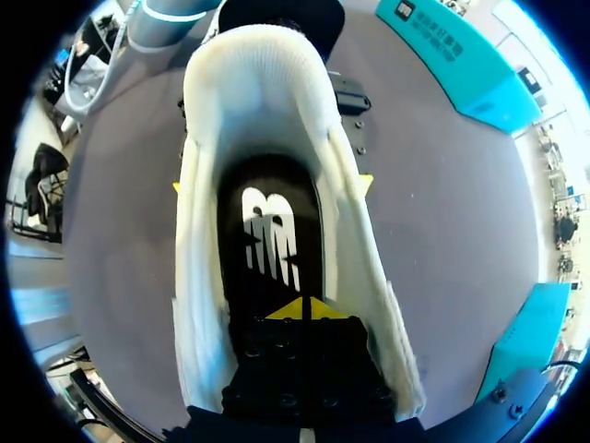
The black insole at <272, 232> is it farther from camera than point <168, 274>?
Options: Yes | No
No
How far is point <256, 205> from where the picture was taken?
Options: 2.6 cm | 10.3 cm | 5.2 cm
10.3 cm
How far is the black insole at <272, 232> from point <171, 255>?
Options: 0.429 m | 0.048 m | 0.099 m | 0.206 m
0.099 m
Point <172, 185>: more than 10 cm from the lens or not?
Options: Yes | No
Yes
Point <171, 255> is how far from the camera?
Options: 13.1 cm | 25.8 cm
13.1 cm
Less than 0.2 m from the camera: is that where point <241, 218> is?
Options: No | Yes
Yes
